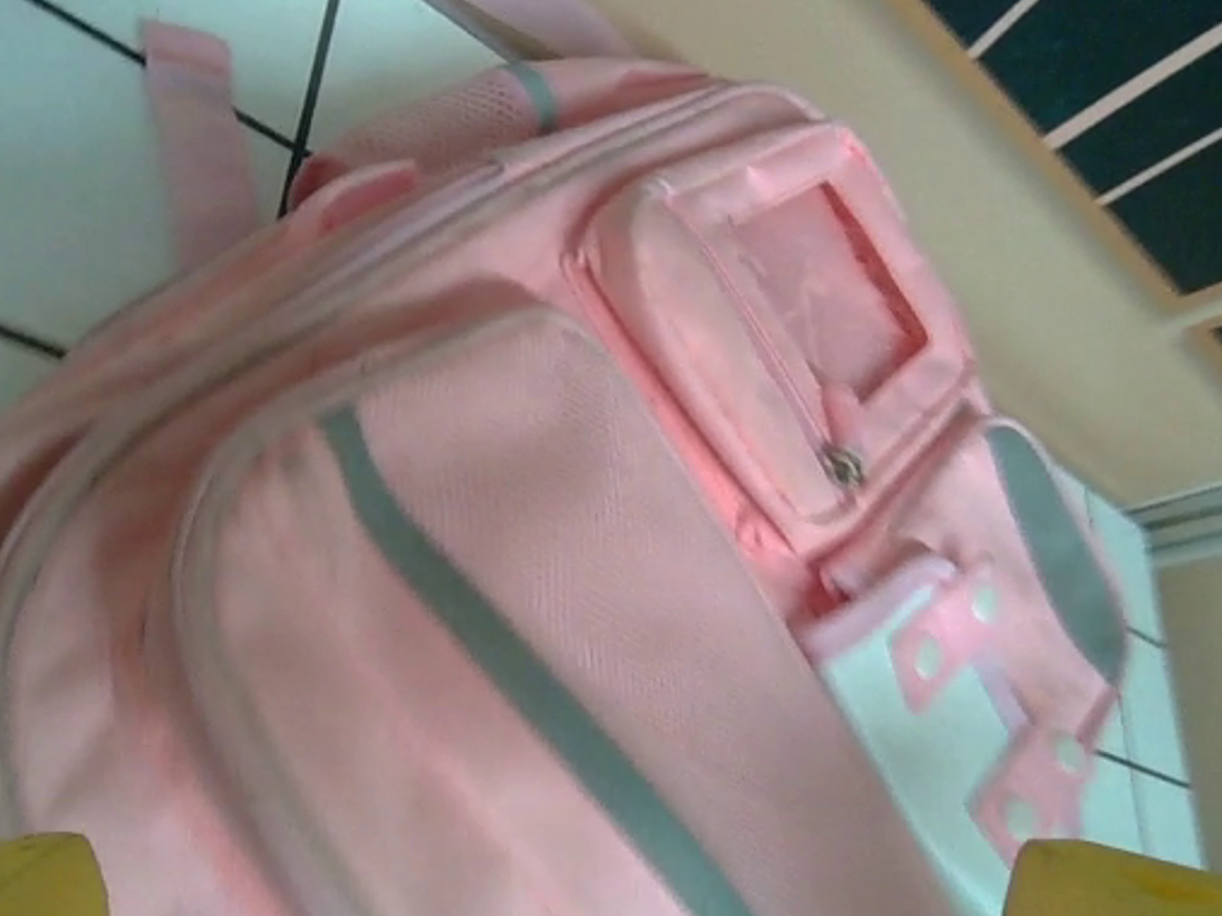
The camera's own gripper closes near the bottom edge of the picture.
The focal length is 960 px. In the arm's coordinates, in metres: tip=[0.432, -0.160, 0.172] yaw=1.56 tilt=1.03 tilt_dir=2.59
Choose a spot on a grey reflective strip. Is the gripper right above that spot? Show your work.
Grey reflective strip: pixel (444, 591)
Where the gripper would land: (191, 893)
Gap right in the image ≈ 0.033 m
Gap up in the image ≈ 0.055 m
Image right, in the arm's axes = (cos(yaw), sin(yaw)) = (cos(1.56), sin(1.56)) = (0.011, 1.000)
Image up, in the arm's axes = (-sin(yaw), cos(yaw)) = (-1.000, 0.011)
Move = gap right × image right + gap up × image up = 0.033 × (0.011, 1.000) + 0.055 × (-1.000, 0.011) = (-0.055, 0.034) m
New position = tip + move = (0.432, -0.160) + (-0.055, 0.034) = (0.377, -0.126) m
Distance to move = √((-0.055)² + 0.034²) = 0.065 m
Lined up (within 0.02 m)? 0.065 ≥ 0.02, so no
